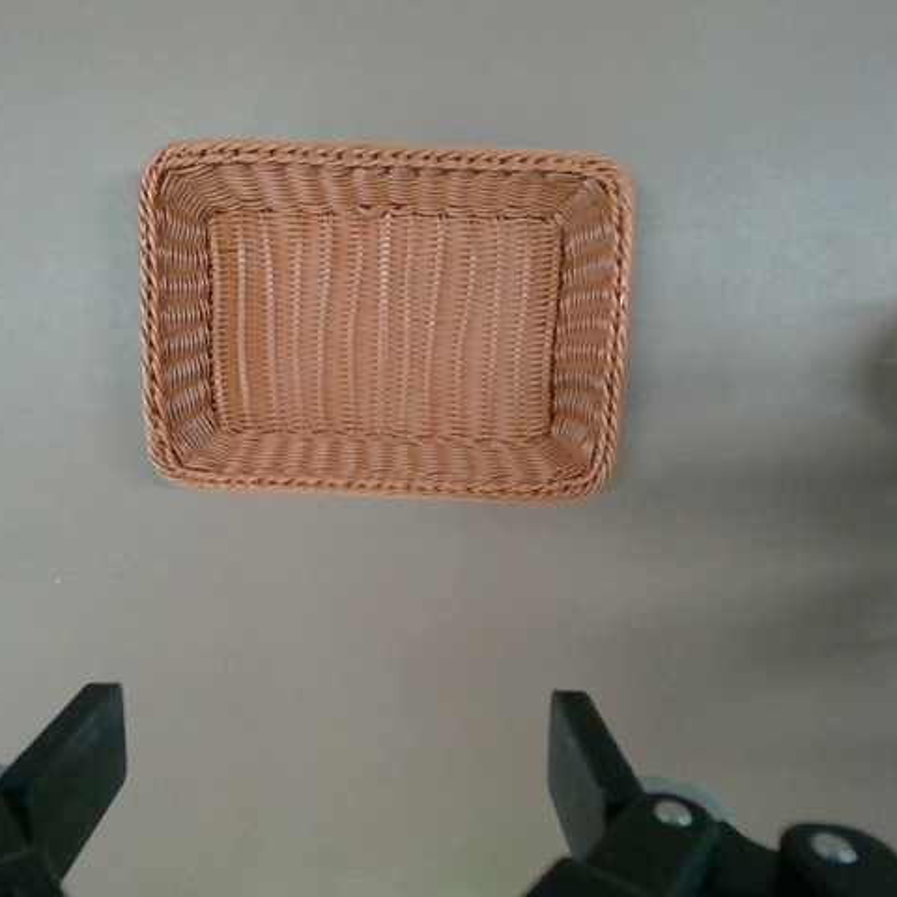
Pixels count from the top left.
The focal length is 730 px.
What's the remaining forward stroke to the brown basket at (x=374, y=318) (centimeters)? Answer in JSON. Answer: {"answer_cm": 42.0}
